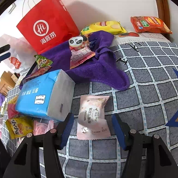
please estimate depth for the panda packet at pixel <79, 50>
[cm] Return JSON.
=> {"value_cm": 19.3}
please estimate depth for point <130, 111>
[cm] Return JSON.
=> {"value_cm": 11.2}
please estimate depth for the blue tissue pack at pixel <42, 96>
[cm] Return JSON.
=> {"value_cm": 12.0}
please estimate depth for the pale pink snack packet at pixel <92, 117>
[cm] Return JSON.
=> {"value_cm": 11.4}
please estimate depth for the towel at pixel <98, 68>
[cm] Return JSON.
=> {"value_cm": 14.0}
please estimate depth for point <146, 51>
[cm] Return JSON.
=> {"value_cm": 16.4}
